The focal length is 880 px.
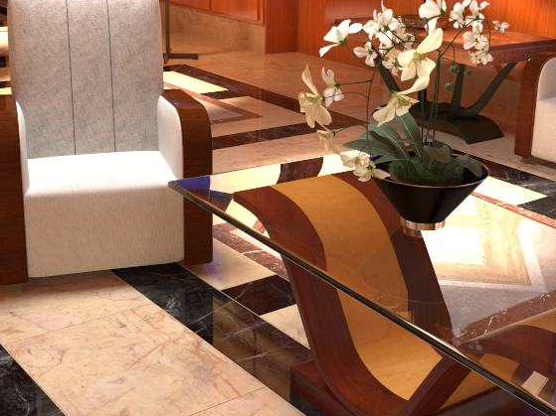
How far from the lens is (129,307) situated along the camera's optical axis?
118 inches

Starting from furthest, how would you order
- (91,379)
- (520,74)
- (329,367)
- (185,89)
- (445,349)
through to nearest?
(185,89) → (520,74) → (91,379) → (329,367) → (445,349)

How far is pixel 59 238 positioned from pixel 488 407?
1549 mm

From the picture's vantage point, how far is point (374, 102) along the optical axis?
5.98 metres

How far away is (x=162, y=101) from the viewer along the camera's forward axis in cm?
336

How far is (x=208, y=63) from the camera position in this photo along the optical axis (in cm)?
724

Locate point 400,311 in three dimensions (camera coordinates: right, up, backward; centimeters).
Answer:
(26, -22, -187)

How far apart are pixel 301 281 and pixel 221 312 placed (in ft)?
2.02

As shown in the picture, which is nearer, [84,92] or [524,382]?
[524,382]

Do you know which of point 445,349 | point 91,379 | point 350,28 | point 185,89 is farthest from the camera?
point 185,89

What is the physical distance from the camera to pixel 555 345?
173cm

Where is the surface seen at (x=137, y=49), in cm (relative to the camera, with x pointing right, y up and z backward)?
(-53, 60, -335)

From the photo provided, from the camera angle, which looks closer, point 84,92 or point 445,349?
point 445,349

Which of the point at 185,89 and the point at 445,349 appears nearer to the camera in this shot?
the point at 445,349

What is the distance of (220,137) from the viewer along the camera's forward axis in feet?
16.5

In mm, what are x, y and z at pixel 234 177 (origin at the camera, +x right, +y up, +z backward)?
(-133, 96, -2729)

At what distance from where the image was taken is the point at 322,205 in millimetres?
2497

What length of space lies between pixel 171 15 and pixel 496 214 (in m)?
7.01

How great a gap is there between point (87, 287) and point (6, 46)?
521cm

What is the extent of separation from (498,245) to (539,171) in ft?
8.05

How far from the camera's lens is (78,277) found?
3.22 m

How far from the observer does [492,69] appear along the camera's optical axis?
5.60 m

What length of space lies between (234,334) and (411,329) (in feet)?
3.63
